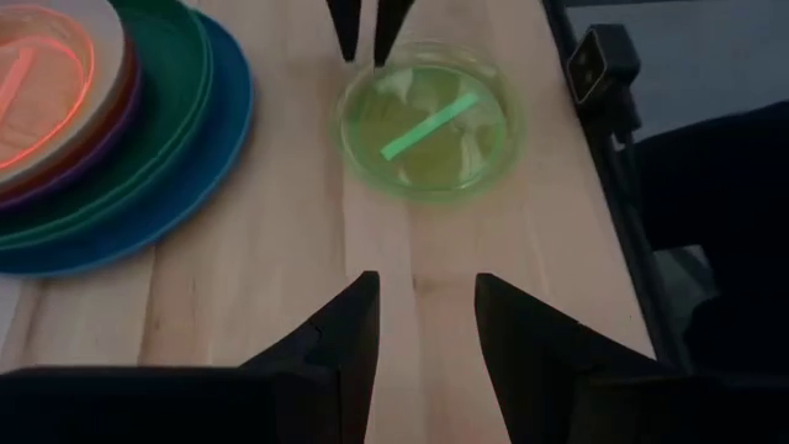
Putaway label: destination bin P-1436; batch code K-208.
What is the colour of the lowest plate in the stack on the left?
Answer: The lowest plate in the stack is blue.
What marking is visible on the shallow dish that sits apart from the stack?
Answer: A bright, straight green strip is visible across the dish.
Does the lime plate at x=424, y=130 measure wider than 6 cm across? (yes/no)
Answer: yes
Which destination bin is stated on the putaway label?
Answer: P-1436
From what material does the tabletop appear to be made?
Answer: Light-coloured wood
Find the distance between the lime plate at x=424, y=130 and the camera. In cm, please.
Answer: 33.2 cm
